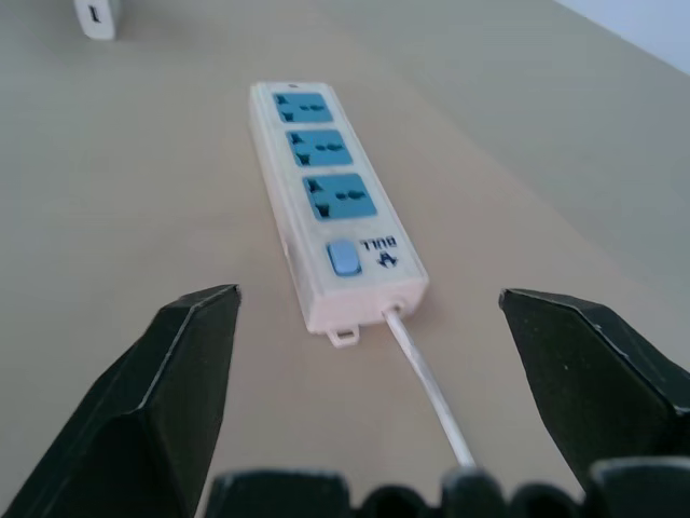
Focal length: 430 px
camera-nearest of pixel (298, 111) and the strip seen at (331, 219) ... strip seen at (331, 219)
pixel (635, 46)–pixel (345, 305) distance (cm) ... 54.4
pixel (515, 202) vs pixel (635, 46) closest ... pixel (515, 202)
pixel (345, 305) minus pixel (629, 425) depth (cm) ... 13.3
